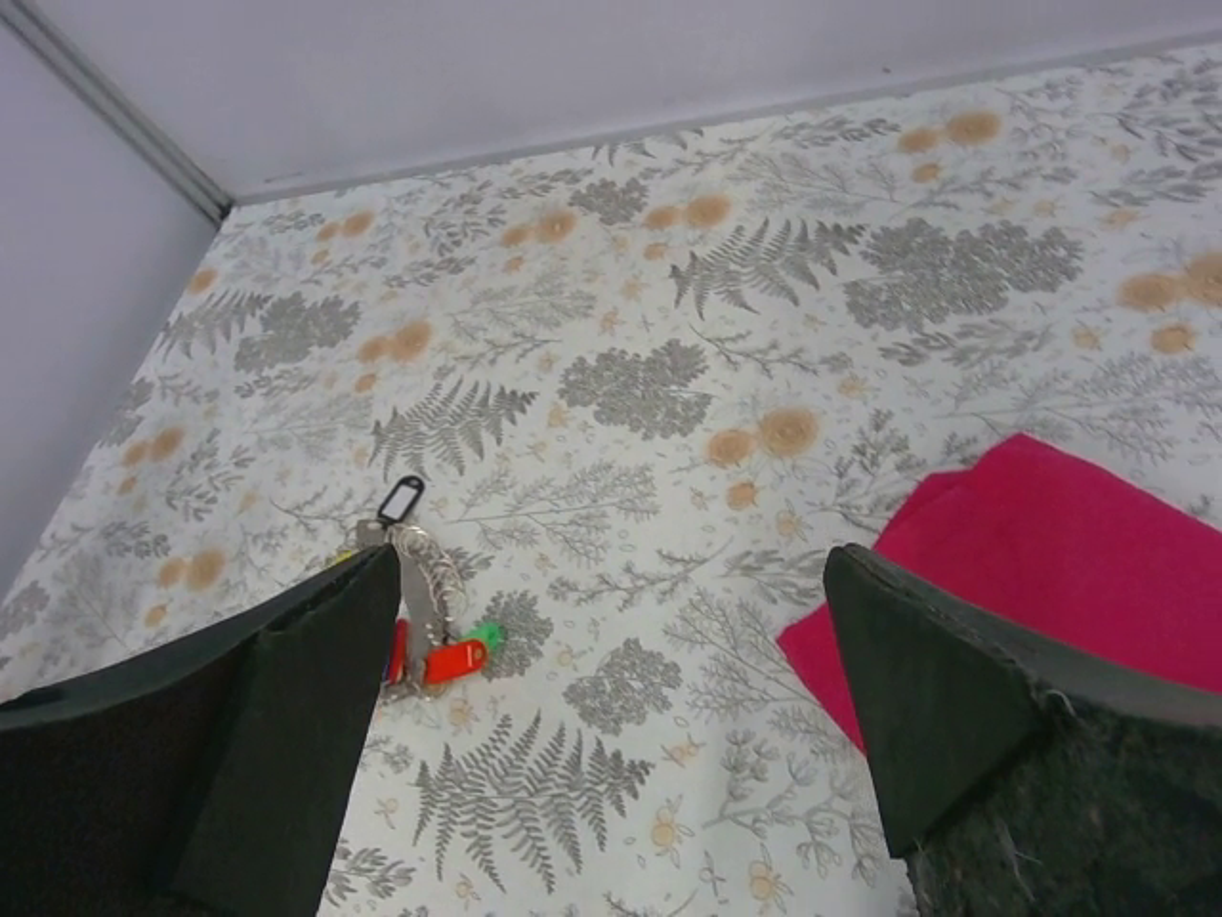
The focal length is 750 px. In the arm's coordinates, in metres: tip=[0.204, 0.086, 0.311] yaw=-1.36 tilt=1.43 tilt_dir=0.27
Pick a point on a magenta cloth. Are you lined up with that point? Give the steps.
Magenta cloth: pixel (1037, 535)
Going straight down, the gripper lands at: (818, 782)
Gap right in the image ≈ 0.131 m
Gap up in the image ≈ 0.109 m
Image right, in the arm's axes = (cos(yaw), sin(yaw)) = (cos(-1.36), sin(-1.36)) = (0.209, -0.978)
Image up, in the arm's axes = (-sin(yaw), cos(yaw)) = (0.978, 0.209)
Move = gap right * image right + gap up * image up = 0.131 * (0.209, -0.978) + 0.109 * (0.978, 0.209) = (0.134, -0.105) m
Goal = tip + move = (0.204, 0.086) + (0.134, -0.105) = (0.338, -0.019) m
Distance to move = sqrt(0.134^2 + (-0.105)^2) = 0.170 m
Lined up (within 0.02 m)? 0.170 >= 0.02, so no
